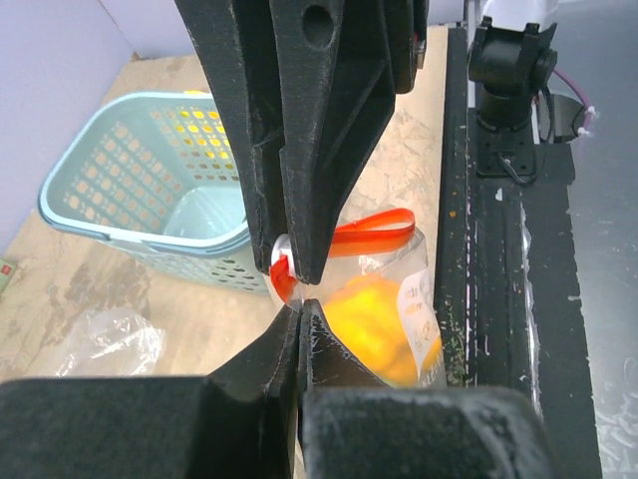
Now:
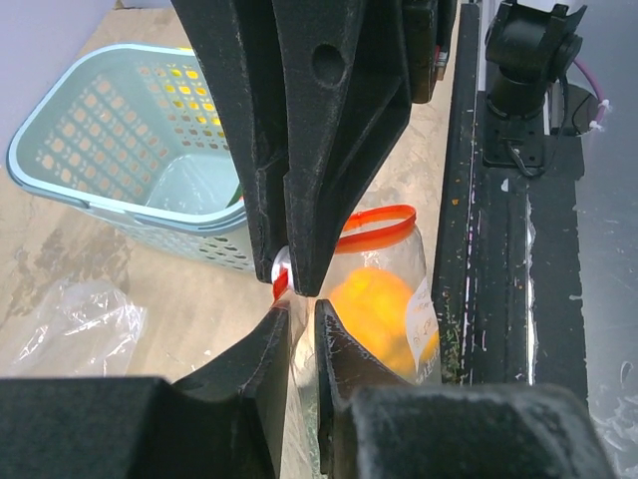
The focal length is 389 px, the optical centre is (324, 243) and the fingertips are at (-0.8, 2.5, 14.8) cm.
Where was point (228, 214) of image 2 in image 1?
[235, 235]
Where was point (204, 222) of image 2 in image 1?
[213, 245]
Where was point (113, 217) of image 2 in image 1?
[131, 247]
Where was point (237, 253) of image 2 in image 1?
[246, 274]
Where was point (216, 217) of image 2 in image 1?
[224, 239]
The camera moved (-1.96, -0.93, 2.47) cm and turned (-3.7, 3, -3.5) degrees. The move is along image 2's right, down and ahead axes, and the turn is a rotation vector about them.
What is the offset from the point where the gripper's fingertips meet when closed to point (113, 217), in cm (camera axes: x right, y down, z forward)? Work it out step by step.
In image 1: (131, 247)
Lens distortion: small
Without the rotation = (131, 247) rotated by (3.7, -3, 3.5) degrees = (105, 209)
Parallax in x = 105 - 113 = -8 px, too small to triangulate
Estimated depth ~ 34.3 cm
Right of the camera ~ -18.8 cm
Down from the camera ~ -2.3 cm
Offset = (right, down, depth) - fingertips = (-18.8, -2.3, 34.3) - (-0.8, 2.5, 14.8) = (-18.0, -4.8, 19.5) cm
Would the fingertips close on that exact spot? no
